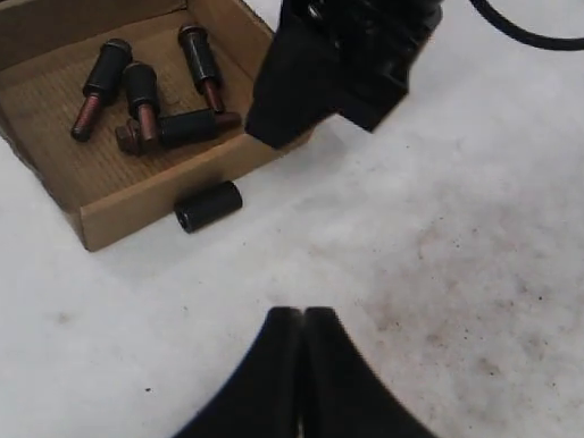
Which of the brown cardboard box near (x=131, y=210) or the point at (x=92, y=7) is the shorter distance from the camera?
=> Comparing the brown cardboard box near (x=131, y=210) with the point at (x=92, y=7), the nearer to the camera is the brown cardboard box near (x=131, y=210).
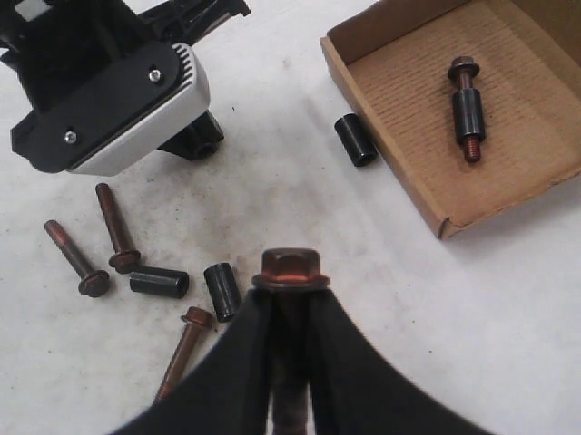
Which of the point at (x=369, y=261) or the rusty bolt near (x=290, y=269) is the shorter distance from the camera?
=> Comparing the point at (x=369, y=261) with the rusty bolt near (x=290, y=269), the nearer to the camera is the rusty bolt near (x=290, y=269).
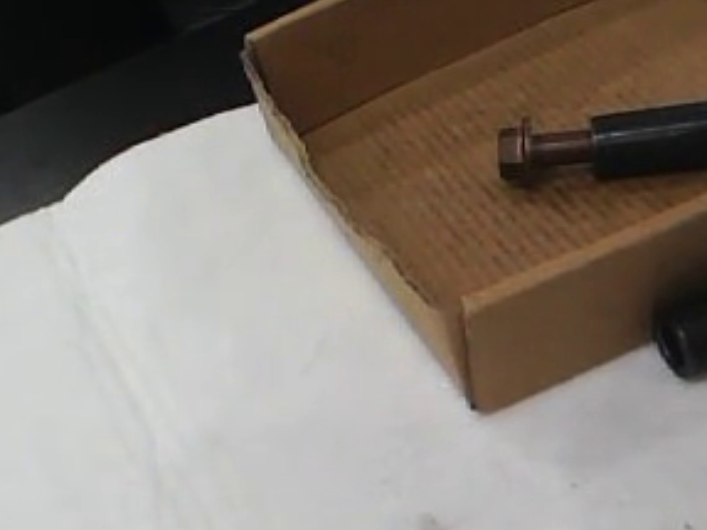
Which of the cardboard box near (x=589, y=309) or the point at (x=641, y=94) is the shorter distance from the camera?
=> Comparing the cardboard box near (x=589, y=309) with the point at (x=641, y=94), the nearer to the camera is the cardboard box near (x=589, y=309).
